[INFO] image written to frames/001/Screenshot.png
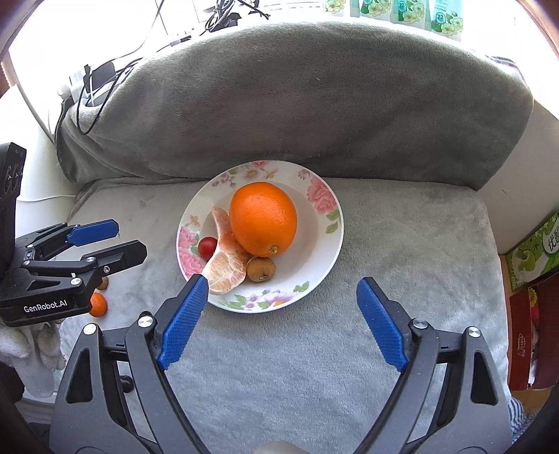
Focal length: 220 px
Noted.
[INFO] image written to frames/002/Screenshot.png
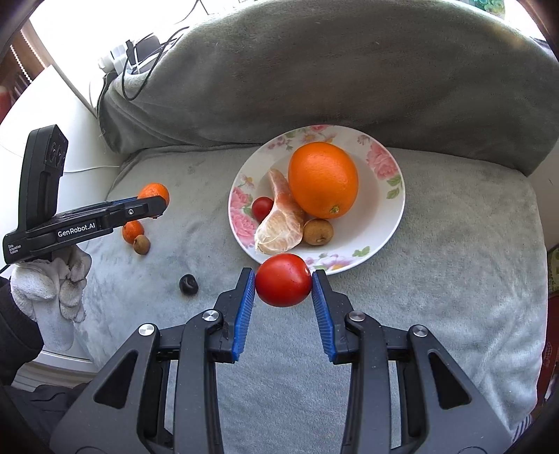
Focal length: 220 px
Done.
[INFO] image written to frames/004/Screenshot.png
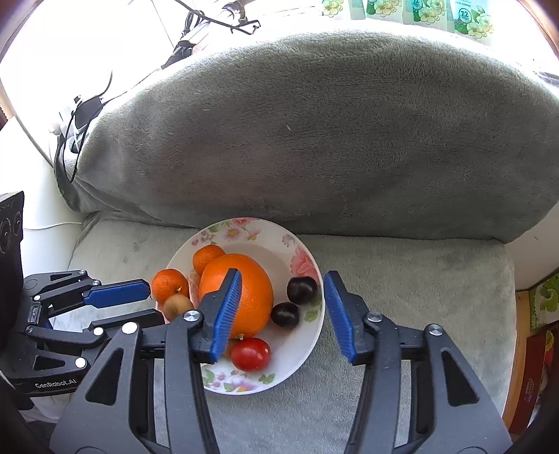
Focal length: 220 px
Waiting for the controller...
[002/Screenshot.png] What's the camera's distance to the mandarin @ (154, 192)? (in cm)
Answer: 18.7 centimetres
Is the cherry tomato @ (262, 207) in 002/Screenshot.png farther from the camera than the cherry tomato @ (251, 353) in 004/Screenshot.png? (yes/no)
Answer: Yes
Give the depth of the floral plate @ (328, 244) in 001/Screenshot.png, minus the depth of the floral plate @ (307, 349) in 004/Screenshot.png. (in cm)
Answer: 5.5 centimetres
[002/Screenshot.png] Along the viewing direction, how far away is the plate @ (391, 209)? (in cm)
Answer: 17.3 centimetres
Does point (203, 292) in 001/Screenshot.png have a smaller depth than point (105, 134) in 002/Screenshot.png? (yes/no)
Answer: Yes
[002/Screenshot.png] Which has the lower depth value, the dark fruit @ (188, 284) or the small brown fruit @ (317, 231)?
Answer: The small brown fruit
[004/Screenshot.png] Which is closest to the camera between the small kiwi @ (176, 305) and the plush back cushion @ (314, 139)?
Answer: The plush back cushion
